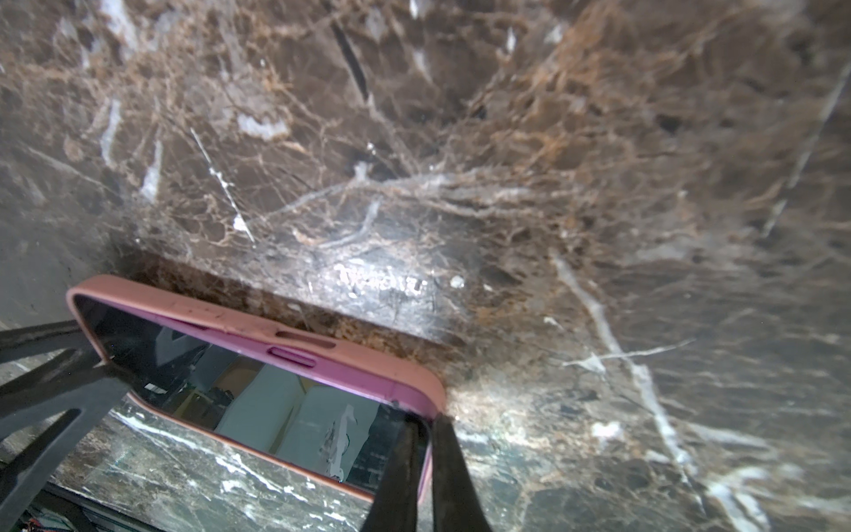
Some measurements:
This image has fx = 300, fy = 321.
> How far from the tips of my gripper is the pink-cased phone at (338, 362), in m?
about 0.034 m
